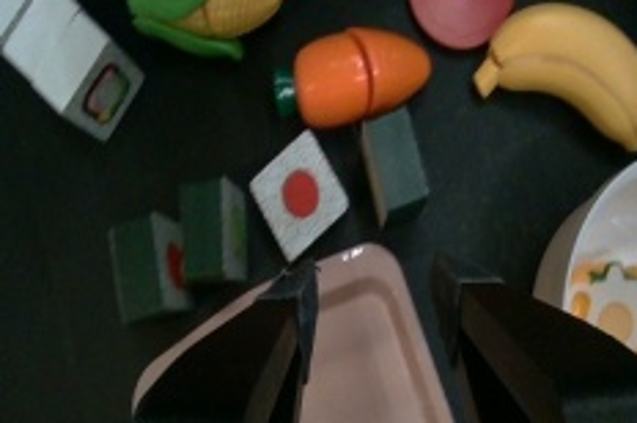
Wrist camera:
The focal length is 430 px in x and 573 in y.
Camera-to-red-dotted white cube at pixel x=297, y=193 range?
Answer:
21.7 centimetres.
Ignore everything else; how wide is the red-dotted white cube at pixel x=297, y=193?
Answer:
3.8 centimetres.
